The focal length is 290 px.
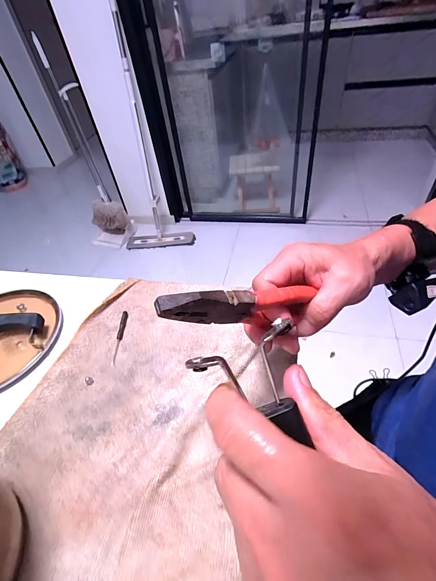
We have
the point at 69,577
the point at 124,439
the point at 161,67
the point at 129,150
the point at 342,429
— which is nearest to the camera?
the point at 342,429

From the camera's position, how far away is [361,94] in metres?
2.125

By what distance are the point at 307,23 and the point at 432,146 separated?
126.3 centimetres

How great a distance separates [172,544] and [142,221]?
185.8cm

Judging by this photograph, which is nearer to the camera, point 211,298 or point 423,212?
point 211,298

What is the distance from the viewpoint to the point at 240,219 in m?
1.829

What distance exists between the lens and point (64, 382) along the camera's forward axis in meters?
0.346

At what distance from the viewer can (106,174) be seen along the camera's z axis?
5.425 ft

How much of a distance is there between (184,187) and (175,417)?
1.718m

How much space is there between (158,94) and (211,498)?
1670 millimetres

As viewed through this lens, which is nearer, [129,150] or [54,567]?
[54,567]

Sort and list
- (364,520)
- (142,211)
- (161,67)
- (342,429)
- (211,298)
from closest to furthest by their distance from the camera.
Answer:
(364,520) → (342,429) → (211,298) → (161,67) → (142,211)

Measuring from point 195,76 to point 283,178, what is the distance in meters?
0.800

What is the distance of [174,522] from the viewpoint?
0.240 m

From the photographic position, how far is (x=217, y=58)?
4.170 feet

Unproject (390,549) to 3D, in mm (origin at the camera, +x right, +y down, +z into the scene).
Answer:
(56, 84, 90)

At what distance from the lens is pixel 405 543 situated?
0.092 metres

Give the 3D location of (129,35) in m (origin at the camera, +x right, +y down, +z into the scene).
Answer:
(-0.357, -1.034, 1.237)

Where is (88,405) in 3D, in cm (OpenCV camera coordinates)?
(-14.3, 12.7, 32.2)

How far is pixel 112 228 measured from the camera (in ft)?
5.949

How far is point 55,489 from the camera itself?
266mm

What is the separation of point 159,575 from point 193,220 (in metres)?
1.798

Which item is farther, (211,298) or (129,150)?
(129,150)
